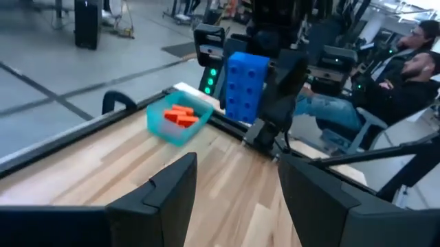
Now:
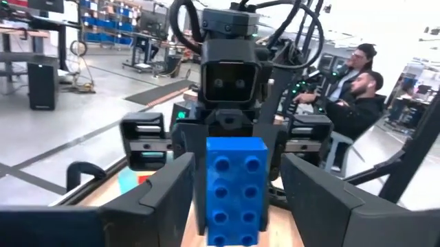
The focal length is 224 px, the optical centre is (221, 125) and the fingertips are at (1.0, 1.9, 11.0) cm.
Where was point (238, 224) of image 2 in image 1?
[241, 107]
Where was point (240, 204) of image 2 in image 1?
[243, 96]
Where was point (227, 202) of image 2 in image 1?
[235, 93]
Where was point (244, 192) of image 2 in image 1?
[246, 90]
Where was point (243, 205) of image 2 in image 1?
[245, 97]
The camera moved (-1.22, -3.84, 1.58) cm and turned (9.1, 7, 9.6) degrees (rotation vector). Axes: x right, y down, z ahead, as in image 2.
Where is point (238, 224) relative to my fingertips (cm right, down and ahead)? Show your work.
Match in image 1: (241, 107)
Lens distortion: small
Without the rotation = (241, 107) rotated by (-9.1, -7, -9.6) degrees = (213, 142)
Disparity in y = 142 − 224 = -82 px
Pixels from centre = 142 − 125 = 17 px
Depth = (focal length × move down − pixels from centre × move ahead) / disparity = (224 × (-3.84) − 17 × 1.58) / (-82) = (-860.16 − 26.86) / (-82) = -887.02 / (-82) = 10.8 cm
Right of the camera = (x − centre x) × depth / focal length = (238 − 221) × 10.8 / 224 = 0.8 cm
Down from the camera = (y − centre y) × depth / focal length = (224 − 125) × 10.8 / 224 = 4.8 cm
Offset = (right, down, depth) − fingertips = (0.8, 4.8, 10.8) − (1.0, 1.9, 11.0) = (-0.2, 2.9, -0.2) cm
Between the fingers? no
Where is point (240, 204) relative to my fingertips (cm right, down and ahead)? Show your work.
Match in image 1: (243, 96)
Lens distortion: small
Without the rotation = (243, 96) rotated by (-9.1, -7, -9.6) degrees = (213, 131)
Disparity in y = 131 − 204 = -73 px
Pixels from centre = 131 − 125 = 6 px
Depth = (focal length × move down − pixels from centre × move ahead) / disparity = (224 × (-3.84) − 6 × 1.58) / (-73) = (-860.16 − 9.48) / (-73) = -869.64 / (-73) = 11.9 cm
Right of the camera = (x − centre x) × depth / focal length = (240 − 221) × 11.9 / 224 = 1.0 cm
Down from the camera = (y − centre y) × depth / focal length = (204 − 125) × 11.9 / 224 = 4.2 cm
Offset = (right, down, depth) − fingertips = (1.0, 4.2, 11.9) − (1.0, 1.9, 11.0) = (0.0, 2.3, 0.9) cm
Between the fingers? no
